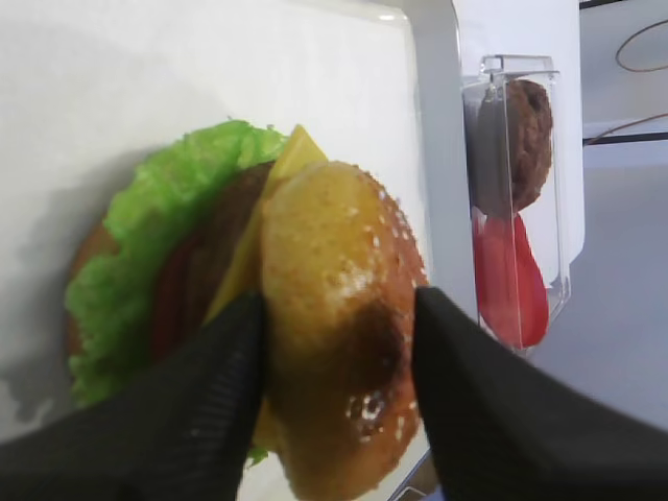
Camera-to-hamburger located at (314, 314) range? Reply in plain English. Close to 4.0 inches.
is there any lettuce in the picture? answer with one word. yes
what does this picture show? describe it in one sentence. a gripper's dark fingers are at a bun on a burger with lettuce, cheese and a patty on a white surface, with a clear container holding a brown patty and something red off to the side.
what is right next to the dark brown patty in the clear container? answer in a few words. something red
